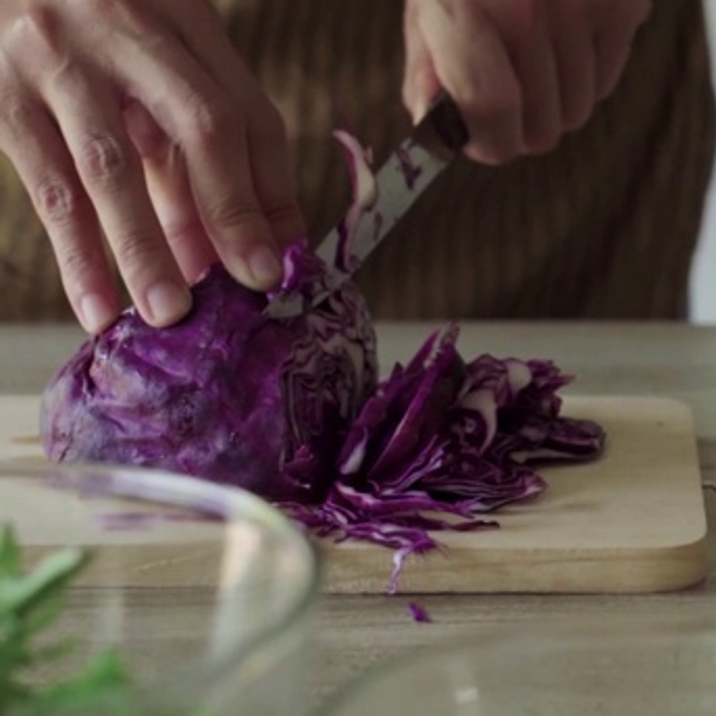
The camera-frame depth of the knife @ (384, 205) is 125 cm.
